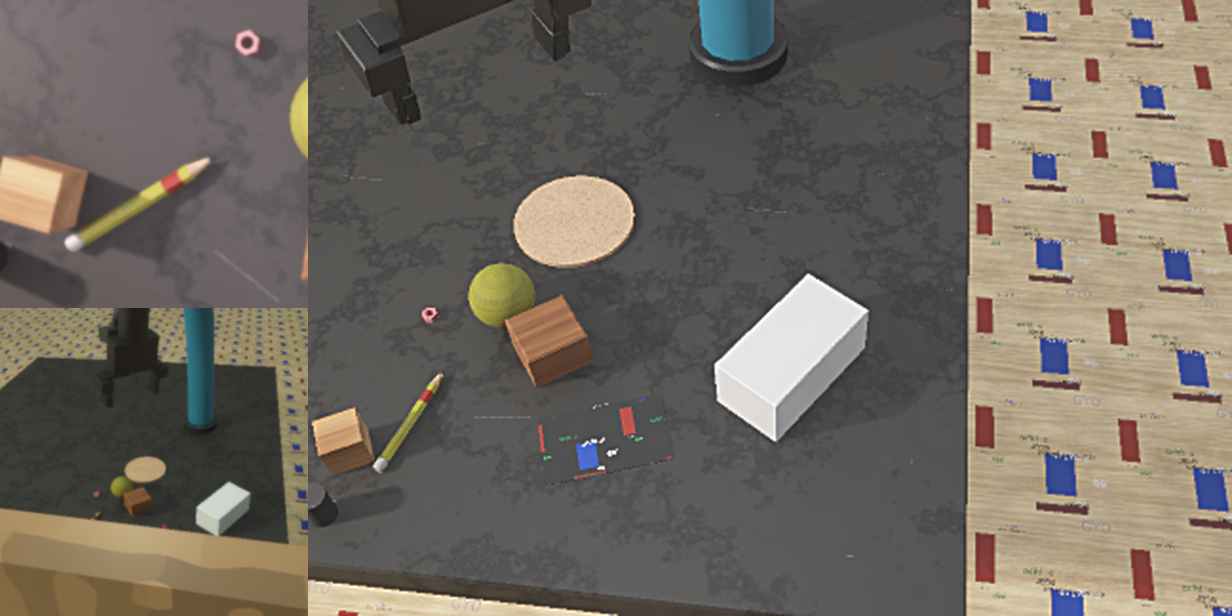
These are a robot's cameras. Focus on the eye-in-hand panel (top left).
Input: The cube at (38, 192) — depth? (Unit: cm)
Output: About 34.2 centimetres.
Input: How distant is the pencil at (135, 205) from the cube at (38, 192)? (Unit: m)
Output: About 0.043 metres.
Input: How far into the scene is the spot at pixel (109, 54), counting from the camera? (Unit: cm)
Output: About 36.0 centimetres.
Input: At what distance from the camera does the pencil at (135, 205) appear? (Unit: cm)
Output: About 35.1 centimetres.
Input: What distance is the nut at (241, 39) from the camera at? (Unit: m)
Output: About 0.336 metres.
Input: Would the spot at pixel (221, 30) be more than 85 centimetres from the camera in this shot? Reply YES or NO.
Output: NO.
